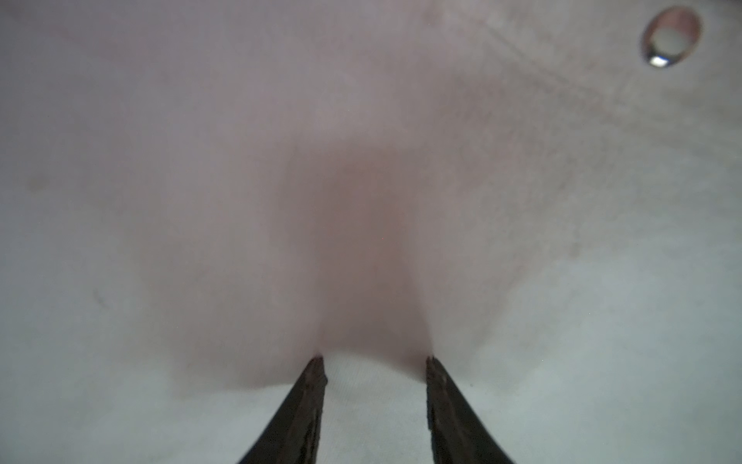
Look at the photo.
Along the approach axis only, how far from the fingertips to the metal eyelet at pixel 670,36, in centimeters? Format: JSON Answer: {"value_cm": 1.6}
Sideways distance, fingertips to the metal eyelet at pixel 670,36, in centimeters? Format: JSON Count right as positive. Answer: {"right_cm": 7.4}
